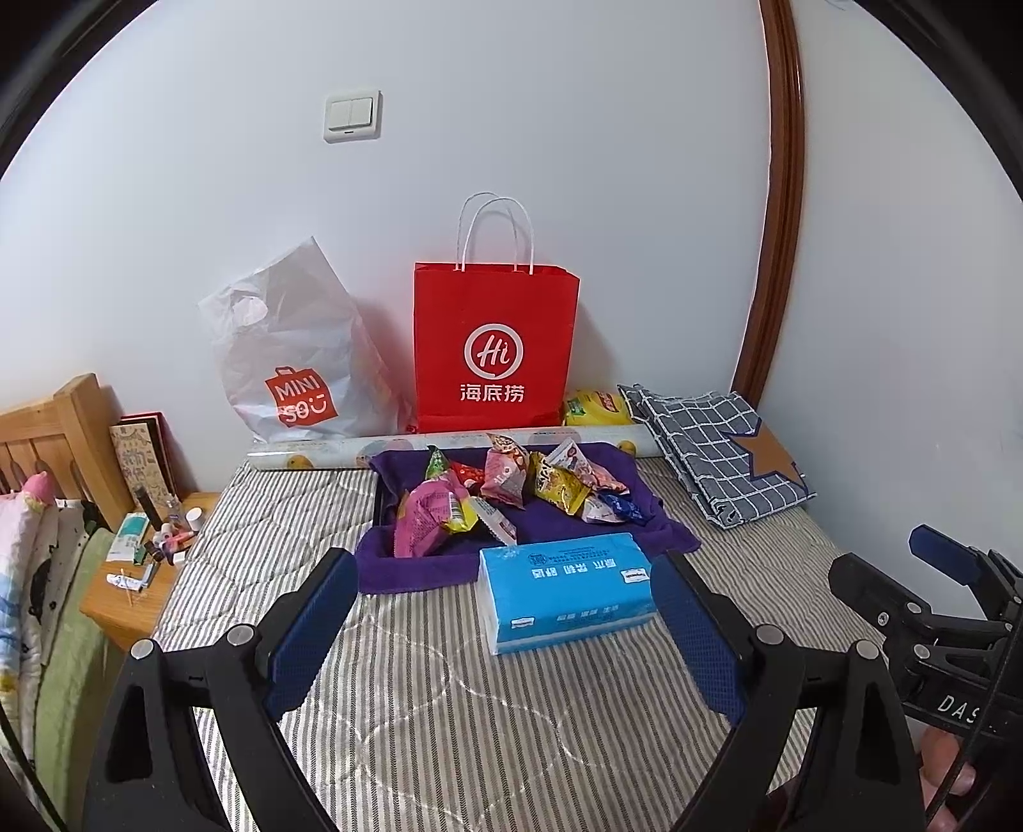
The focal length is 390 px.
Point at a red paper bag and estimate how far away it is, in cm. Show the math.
Location: (496, 346)
Edge pixels: (413, 315), (575, 315)
Apparent size = 575 - 413 = 162 px
Actual size ~ 22.5 cm
Distance = focal length * actual size / apparent size = 390 * 22.5 / 162 = 54.2 cm
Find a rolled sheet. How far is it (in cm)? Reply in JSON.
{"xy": [307, 456], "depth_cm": 50.6}
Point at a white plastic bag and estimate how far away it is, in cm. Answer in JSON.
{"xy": [288, 359], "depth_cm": 45.3}
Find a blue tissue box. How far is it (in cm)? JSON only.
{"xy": [566, 589], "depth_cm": 31.0}
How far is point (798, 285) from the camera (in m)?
0.57
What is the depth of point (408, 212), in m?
0.51
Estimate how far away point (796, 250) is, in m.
0.55
